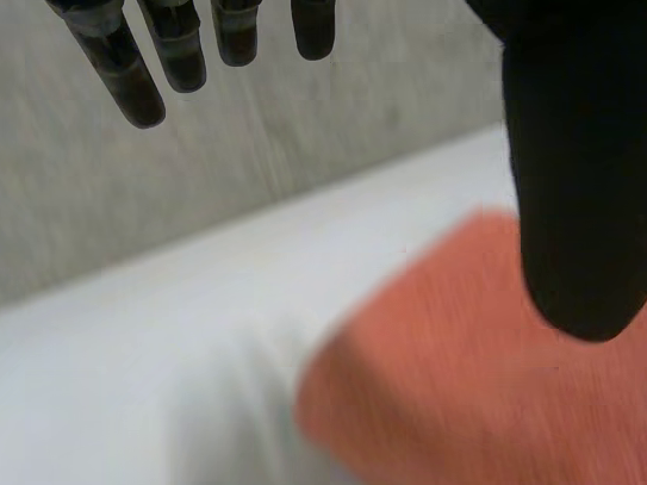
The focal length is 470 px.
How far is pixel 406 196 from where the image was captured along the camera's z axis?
597 millimetres

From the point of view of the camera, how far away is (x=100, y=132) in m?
0.600

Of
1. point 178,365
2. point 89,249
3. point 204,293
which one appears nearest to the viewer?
point 178,365

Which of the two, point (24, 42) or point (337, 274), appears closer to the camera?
point (337, 274)

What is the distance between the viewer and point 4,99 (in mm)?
555

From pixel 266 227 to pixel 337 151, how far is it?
0.579ft

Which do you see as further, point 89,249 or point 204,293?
point 89,249

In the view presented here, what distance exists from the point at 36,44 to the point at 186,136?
0.647 feet

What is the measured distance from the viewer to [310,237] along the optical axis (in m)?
0.552

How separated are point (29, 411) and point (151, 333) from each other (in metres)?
0.114

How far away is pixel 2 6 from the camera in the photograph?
53.2cm

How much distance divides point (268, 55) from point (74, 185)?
0.311m

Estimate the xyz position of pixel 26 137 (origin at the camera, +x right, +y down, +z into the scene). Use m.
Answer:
(-0.363, -0.129, 0.573)

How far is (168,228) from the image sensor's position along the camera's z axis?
660 mm

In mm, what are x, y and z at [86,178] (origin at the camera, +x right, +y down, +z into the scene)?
(-307, -84, 608)

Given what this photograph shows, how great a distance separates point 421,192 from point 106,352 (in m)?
0.397

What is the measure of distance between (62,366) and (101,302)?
0.122 m

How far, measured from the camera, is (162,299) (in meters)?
0.511

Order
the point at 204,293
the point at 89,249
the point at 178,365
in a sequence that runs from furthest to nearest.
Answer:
the point at 89,249, the point at 204,293, the point at 178,365

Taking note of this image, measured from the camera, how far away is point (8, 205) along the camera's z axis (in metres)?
0.585

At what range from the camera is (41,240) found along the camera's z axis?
0.608 meters

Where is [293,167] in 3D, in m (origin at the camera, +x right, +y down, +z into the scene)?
(-0.044, -0.113, 0.701)

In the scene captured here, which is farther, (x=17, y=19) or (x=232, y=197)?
(x=232, y=197)
